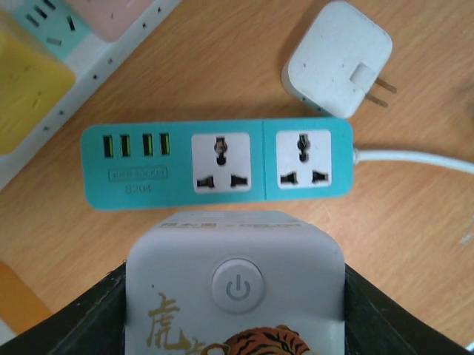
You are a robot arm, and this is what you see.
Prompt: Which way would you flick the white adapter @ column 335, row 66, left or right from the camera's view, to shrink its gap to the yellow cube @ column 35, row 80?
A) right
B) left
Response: B

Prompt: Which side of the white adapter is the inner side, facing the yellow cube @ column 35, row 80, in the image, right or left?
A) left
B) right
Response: A

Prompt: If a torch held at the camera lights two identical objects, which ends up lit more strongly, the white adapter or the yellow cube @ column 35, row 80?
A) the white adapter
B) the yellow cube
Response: B

